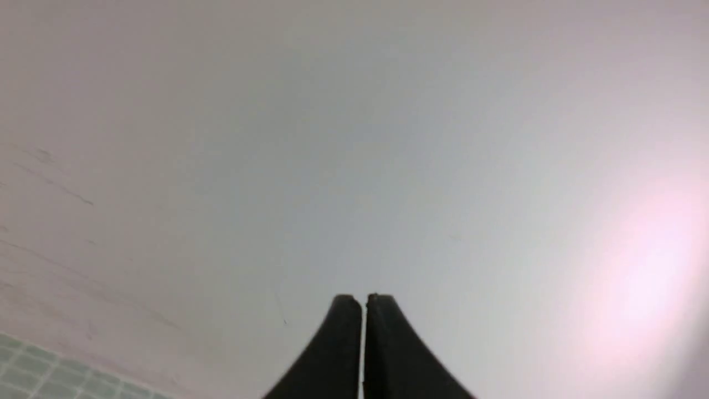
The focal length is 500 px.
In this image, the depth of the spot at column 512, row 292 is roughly 87.2 cm.
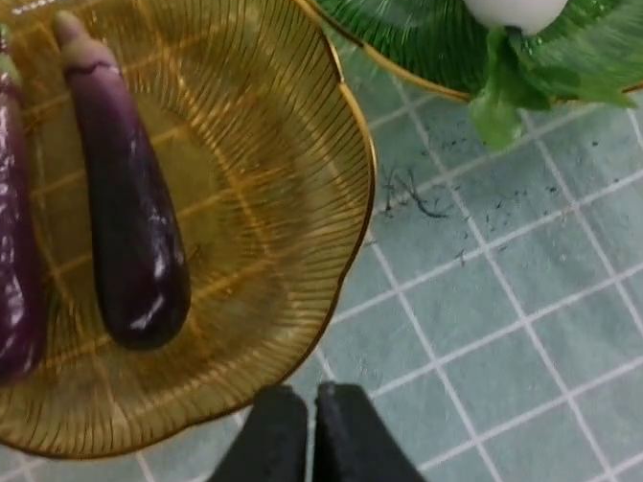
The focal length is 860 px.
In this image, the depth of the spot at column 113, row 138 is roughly 38.4 cm.
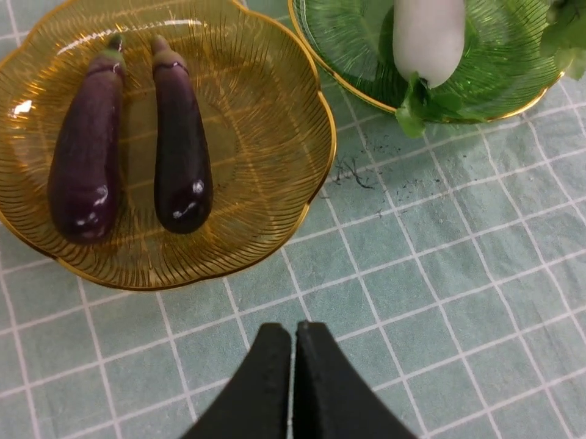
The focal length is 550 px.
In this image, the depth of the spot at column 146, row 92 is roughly 44.4 cm.
